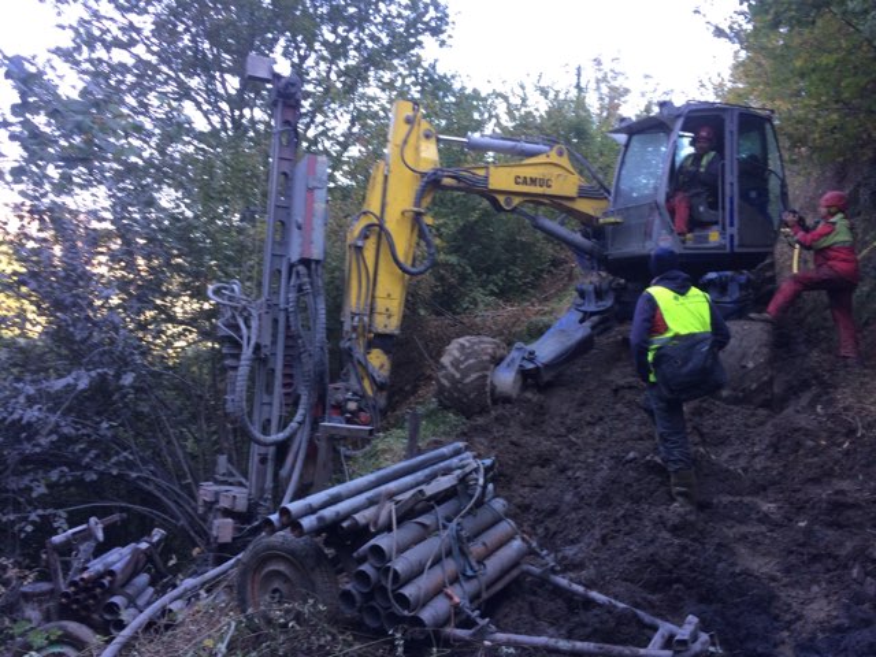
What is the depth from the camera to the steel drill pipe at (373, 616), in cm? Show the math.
Opposite edges: (372, 602), (372, 629)
Actual size across the view ≈ 13.7 cm
Apparent size = 629 − 602 = 27 px
Focal length ≈ 980 px
Depth = focal length × actual size / apparent size = 980 × 13.7 / 27 = 497.3 cm
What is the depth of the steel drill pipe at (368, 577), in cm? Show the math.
Opposite edges: (367, 562), (367, 592)
Actual size across the view ≈ 15.3 cm
Apparent size = 592 − 562 = 30 px
Depth = focal length × actual size / apparent size = 980 × 15.3 / 30 = 499.8 cm
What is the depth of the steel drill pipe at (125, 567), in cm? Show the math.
Opposite edges: (109, 586), (146, 555)
Actual size across the view ≈ 33.9 cm
Apparent size = √((146 − 109)² + (586 − 555)²) = 48 px
Depth = focal length × actual size / apparent size = 980 × 33.9 / 48 = 692.1 cm
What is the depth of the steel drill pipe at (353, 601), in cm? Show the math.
Opposite edges: (340, 590), (362, 609)
Actual size across the view ≈ 14.7 cm
Apparent size = √((362 − 340)² + (609 − 590)²) = 29 px
Depth = focal length × actual size / apparent size = 980 × 14.7 / 29 = 496.8 cm
